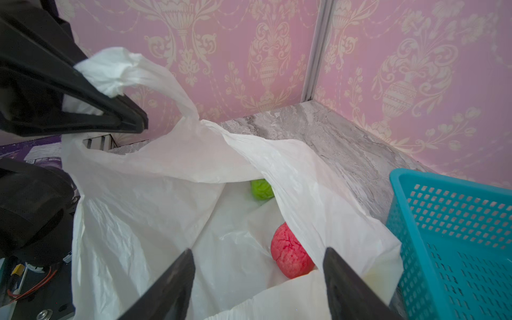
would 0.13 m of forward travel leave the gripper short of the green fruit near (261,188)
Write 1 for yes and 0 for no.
1
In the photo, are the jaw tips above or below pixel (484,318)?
The jaw tips appear above pixel (484,318) in the photo.
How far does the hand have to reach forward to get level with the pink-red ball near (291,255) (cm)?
About 9.8 cm, forward only.
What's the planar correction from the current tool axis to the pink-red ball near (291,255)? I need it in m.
It's 0.047 m to the right and 0.134 m down.
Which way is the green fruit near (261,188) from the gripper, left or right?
I'd say right.
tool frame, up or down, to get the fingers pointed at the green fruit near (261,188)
To aim directly at the green fruit near (261,188), the end effector must shift, in its own frame, down.
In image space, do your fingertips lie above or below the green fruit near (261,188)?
In the 2D image, the fingertips are below the green fruit near (261,188).
